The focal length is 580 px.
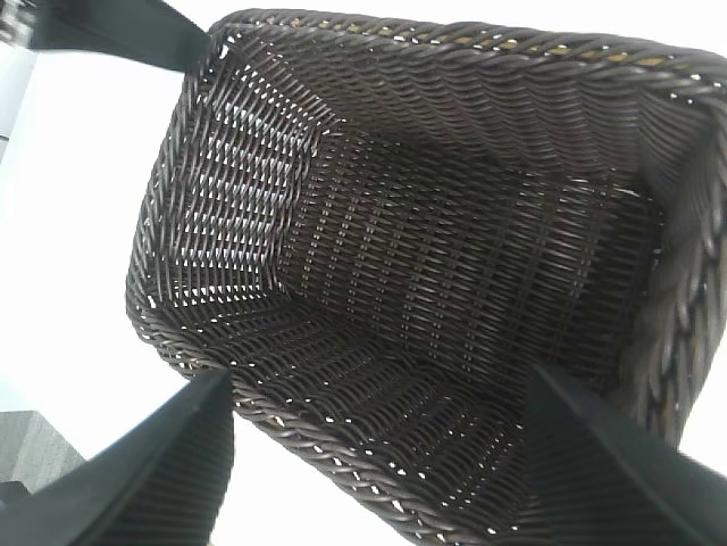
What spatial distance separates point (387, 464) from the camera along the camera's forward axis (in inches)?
9.37

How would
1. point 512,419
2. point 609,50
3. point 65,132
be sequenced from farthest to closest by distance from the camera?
point 65,132 > point 512,419 > point 609,50

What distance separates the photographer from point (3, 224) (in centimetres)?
61.0

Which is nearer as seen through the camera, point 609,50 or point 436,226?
point 609,50

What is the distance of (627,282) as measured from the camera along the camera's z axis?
0.286 metres

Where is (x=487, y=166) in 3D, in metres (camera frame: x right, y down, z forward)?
(0.070, -0.054, 0.337)

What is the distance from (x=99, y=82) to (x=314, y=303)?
37.4 centimetres

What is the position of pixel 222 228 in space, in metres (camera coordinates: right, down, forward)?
(-0.092, -0.021, 0.371)

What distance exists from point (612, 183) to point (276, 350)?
0.645 feet

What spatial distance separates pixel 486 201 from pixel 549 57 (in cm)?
12.4

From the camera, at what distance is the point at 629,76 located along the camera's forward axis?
0.199 metres

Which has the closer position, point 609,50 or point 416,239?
point 609,50

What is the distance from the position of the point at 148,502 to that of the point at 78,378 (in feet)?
1.561

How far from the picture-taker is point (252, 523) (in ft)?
1.279

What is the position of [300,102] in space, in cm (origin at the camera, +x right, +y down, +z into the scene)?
(-4.3, -10.0, 37.1)

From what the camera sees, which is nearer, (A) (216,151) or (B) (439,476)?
(B) (439,476)

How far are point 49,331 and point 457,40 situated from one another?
0.464m

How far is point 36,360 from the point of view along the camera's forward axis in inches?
20.95

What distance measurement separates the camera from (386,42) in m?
0.258

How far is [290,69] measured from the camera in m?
0.337

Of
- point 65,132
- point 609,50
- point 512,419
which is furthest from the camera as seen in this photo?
point 65,132

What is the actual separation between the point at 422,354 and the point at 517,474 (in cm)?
9.7

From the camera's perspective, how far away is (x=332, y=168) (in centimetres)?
39.4
